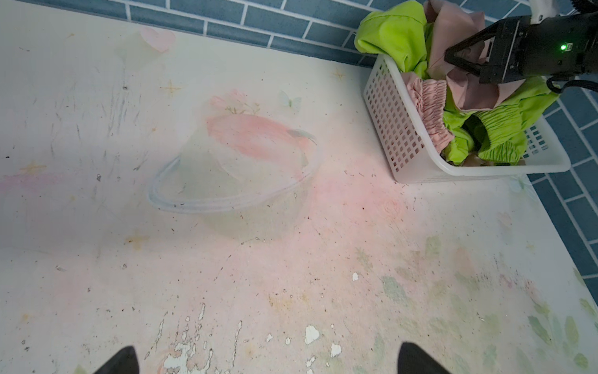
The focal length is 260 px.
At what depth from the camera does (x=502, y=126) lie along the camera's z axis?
0.460 m

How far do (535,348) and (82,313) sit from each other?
0.658m

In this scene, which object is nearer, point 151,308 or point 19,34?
point 151,308

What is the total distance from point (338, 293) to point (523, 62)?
34.1cm

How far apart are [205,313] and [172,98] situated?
28.4 centimetres

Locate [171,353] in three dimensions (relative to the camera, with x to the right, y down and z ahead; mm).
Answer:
(-132, 160, 250)

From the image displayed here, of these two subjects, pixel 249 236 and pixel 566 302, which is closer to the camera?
pixel 249 236

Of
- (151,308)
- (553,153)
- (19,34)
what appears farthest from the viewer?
(553,153)

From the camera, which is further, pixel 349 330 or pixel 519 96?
pixel 519 96

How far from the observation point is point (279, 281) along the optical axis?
0.331 metres

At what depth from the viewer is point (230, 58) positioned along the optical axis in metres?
0.457

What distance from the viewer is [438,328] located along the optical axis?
40.4 cm

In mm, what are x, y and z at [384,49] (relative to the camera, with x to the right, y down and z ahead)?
(128, -196, 441)

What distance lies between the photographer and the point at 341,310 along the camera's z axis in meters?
0.350

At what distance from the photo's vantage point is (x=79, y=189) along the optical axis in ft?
0.903

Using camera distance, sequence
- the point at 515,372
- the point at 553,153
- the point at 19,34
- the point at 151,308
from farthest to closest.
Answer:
the point at 553,153 → the point at 515,372 → the point at 19,34 → the point at 151,308

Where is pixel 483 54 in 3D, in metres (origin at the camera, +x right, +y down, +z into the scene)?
(0.244, -0.165, 0.403)

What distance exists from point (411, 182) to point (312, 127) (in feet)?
0.632

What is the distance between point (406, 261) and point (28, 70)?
58.2cm

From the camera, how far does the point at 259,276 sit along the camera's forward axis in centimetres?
32.1

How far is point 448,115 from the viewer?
1.498 feet

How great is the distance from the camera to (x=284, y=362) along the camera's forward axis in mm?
293

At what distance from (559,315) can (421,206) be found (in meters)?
0.319
